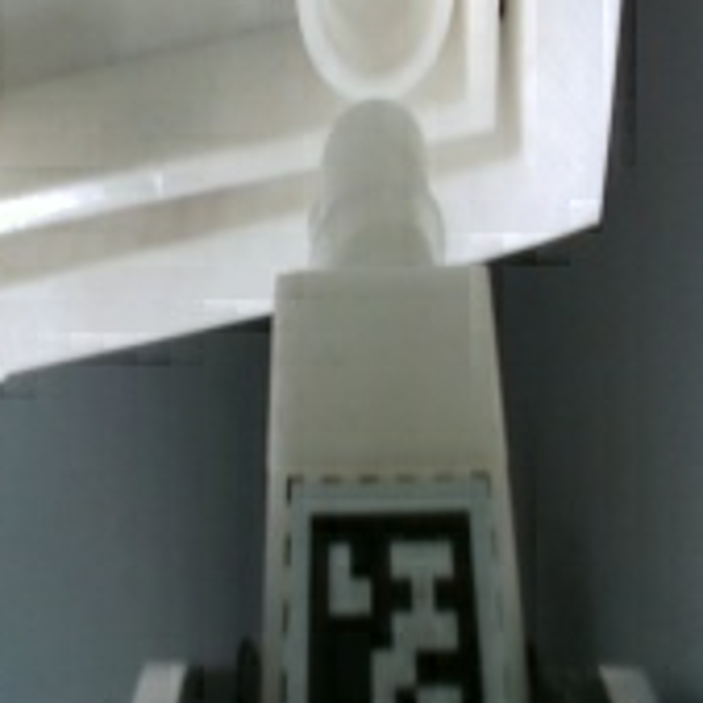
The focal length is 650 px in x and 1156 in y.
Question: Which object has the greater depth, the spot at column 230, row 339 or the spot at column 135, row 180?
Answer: the spot at column 230, row 339

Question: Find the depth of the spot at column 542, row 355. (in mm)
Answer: 243 millimeters

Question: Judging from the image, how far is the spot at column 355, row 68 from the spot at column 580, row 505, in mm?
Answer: 188 millimeters

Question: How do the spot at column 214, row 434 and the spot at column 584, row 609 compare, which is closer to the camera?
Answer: the spot at column 214, row 434

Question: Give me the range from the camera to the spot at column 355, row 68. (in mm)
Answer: 150 millimeters

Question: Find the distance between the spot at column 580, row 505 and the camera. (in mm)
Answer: 291 millimeters

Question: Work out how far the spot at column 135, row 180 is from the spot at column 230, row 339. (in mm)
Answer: 77 millimeters

